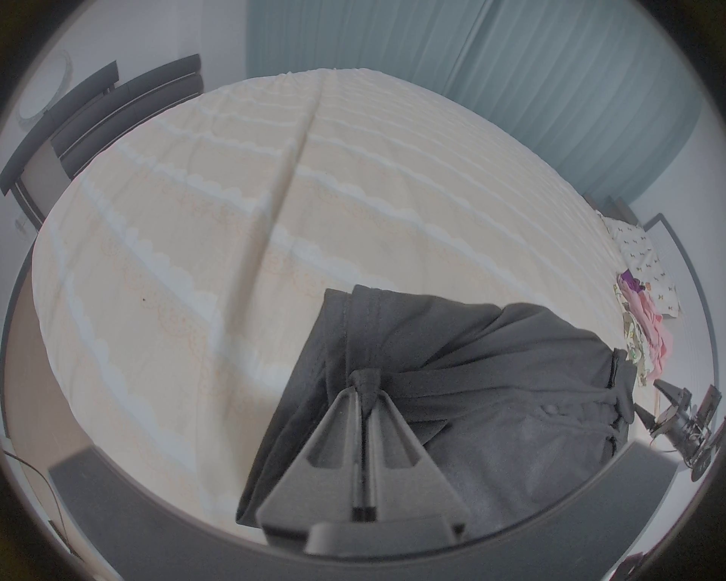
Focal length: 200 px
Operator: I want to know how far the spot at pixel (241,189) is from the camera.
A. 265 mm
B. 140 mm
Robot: B. 140 mm
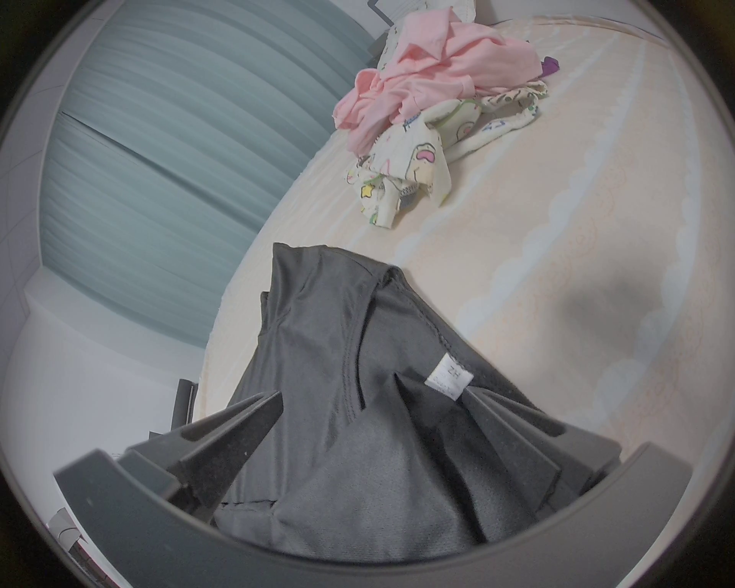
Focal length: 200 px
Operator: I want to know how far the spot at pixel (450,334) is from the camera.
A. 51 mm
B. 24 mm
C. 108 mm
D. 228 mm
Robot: C. 108 mm
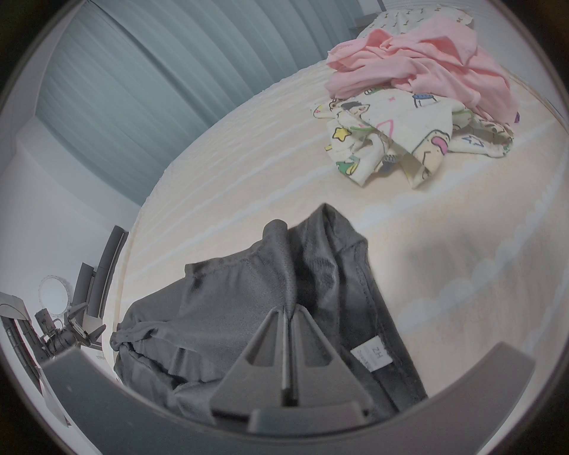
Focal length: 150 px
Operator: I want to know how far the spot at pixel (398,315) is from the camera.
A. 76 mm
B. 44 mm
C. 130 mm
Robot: A. 76 mm
